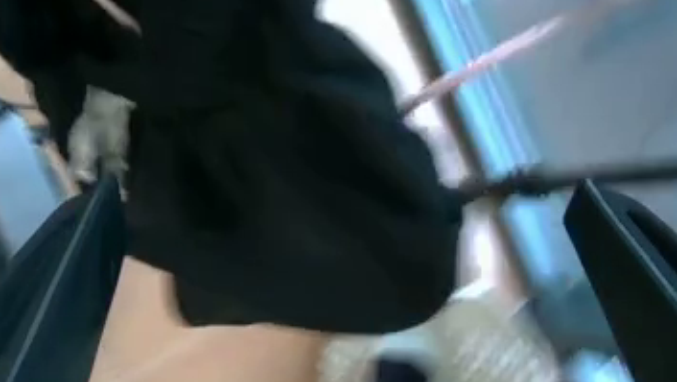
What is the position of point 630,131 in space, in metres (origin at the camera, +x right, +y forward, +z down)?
(0.545, 1.197, -0.111)

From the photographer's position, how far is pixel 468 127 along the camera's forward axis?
1411mm

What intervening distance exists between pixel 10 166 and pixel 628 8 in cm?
103.3

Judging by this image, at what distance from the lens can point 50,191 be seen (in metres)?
0.924

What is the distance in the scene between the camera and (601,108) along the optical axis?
1.240m

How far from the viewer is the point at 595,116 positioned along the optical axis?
1.260 m

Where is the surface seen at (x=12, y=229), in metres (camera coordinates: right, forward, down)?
(-0.503, 0.909, 0.058)

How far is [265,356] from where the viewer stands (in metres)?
1.227

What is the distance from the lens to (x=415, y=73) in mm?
1375

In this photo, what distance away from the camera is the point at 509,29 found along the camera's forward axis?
1.344 meters

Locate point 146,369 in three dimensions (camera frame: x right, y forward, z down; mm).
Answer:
(-375, 1153, 345)

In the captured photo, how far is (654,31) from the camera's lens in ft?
3.434

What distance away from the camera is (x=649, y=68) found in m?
1.092

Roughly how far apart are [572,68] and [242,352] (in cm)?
86.4
